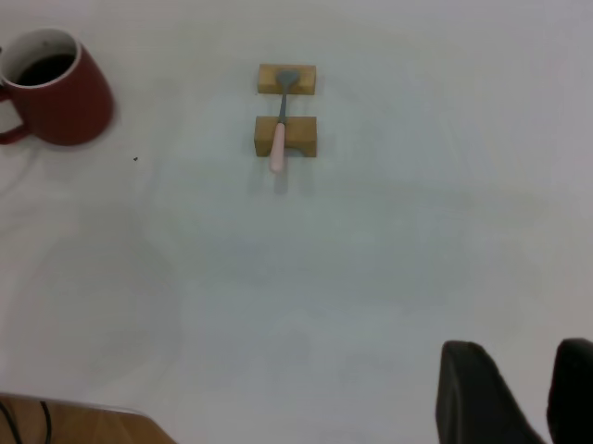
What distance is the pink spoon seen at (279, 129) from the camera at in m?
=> 0.544 m.
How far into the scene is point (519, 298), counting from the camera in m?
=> 0.493 m.
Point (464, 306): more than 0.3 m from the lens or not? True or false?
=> True.
